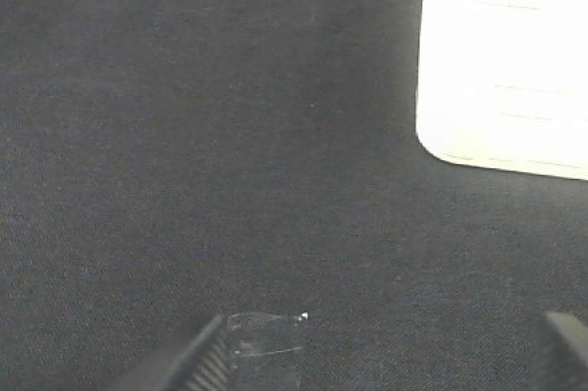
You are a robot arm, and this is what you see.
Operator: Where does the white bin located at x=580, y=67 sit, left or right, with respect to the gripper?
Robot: Right.
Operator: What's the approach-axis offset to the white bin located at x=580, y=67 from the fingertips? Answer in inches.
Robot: 10.9 in.
